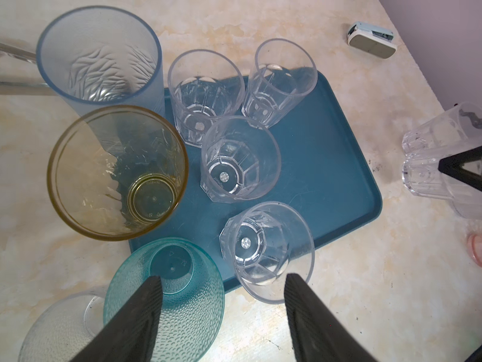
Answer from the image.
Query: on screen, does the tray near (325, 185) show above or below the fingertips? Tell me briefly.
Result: The tray near (325, 185) appears above the fingertips in the shot.
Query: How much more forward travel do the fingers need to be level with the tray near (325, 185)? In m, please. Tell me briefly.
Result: Looking down the gripper's axis, the fingertips are behind the tray near (325, 185) by 0.220 meters.
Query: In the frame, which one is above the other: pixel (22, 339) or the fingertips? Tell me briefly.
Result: In the frame, the fingertips are above pixel (22, 339).
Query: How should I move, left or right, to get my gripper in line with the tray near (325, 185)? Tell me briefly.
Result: To grasp the tray near (325, 185), the jaws have to slide right.
